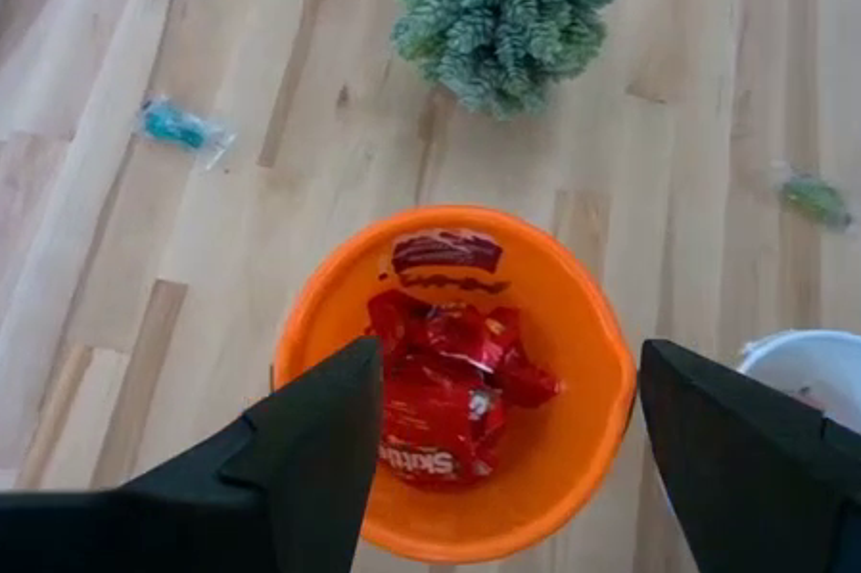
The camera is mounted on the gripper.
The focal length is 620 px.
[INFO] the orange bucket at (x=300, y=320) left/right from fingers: Left 0.085 metres
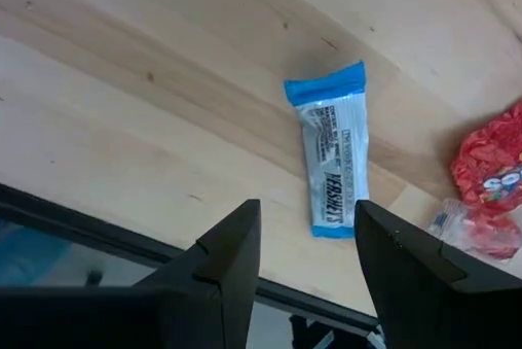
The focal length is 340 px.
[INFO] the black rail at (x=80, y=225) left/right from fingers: Left 0.114 metres
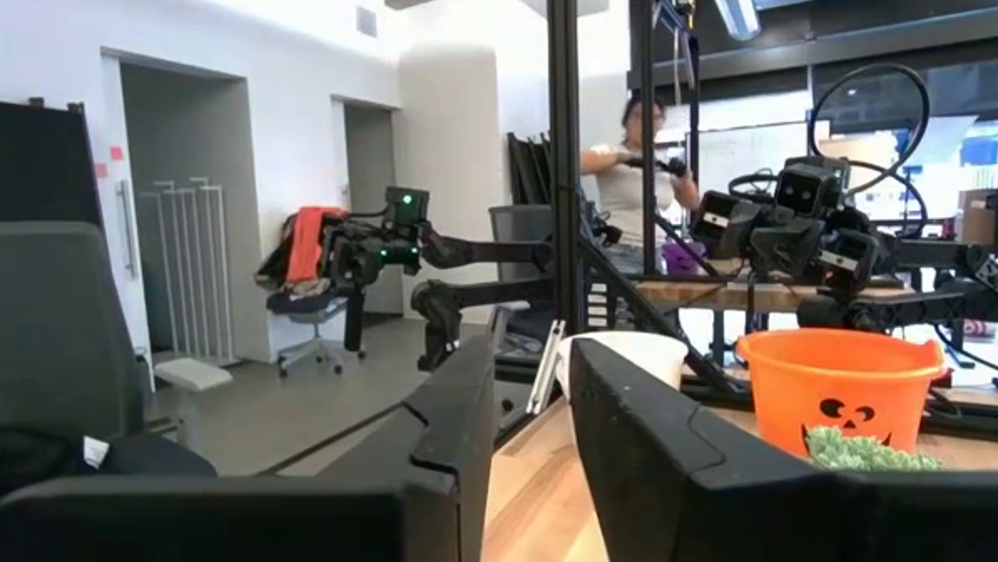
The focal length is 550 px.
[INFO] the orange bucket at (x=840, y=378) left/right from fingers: Right 0.275 metres
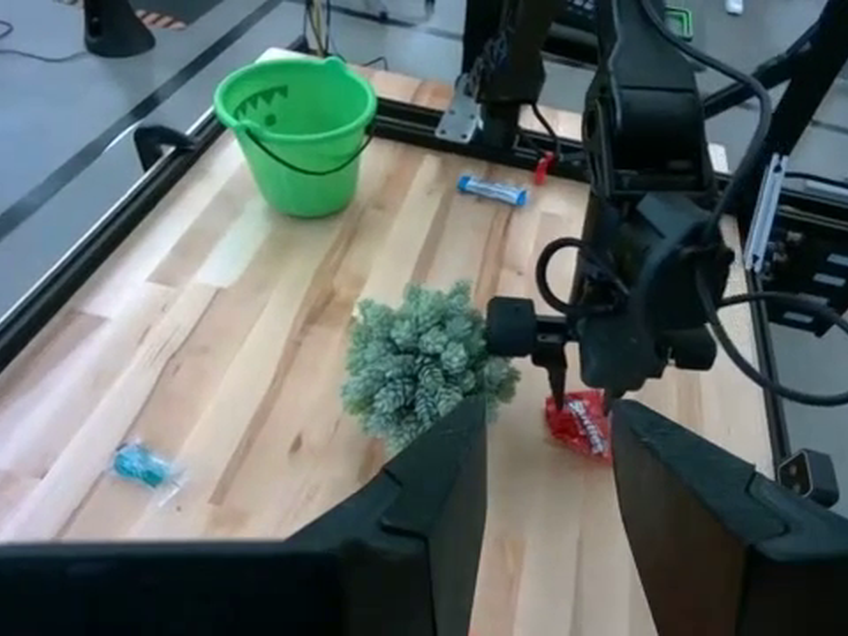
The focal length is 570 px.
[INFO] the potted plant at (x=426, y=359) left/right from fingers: Left 0.067 metres
